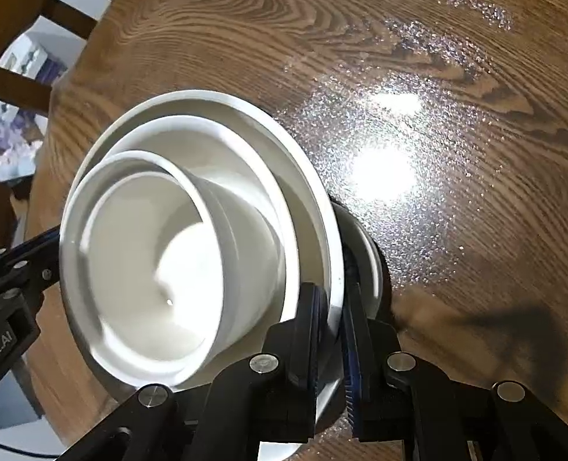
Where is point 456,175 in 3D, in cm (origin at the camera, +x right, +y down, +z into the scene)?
(8.2, -2.6, 15.7)

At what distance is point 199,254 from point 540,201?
16.1 centimetres

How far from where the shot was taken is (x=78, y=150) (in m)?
0.262

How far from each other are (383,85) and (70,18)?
397 mm

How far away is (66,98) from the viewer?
0.926ft

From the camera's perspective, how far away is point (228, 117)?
128 millimetres

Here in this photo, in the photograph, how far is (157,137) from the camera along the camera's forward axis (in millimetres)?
136

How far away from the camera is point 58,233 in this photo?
0.152 meters

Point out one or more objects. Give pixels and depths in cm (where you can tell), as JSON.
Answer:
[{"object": "small bowl", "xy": [151, 268], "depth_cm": 15.9}, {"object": "round wooden table", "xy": [529, 93], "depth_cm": 14.4}, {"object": "large white bowl", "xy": [209, 100], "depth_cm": 12.7}, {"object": "pale plate", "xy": [277, 450]}]

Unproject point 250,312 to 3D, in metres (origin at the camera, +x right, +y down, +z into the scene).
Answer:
(-0.012, 0.029, 0.124)

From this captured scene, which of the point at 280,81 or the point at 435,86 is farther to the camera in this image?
the point at 280,81

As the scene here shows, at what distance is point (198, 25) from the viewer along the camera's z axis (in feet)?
0.745

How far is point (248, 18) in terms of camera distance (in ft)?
0.692

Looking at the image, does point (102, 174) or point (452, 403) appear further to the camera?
point (102, 174)

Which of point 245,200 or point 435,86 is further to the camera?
point 435,86

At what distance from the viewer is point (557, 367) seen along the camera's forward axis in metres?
0.129

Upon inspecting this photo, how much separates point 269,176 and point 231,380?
0.224ft

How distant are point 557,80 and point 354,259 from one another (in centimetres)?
14.8
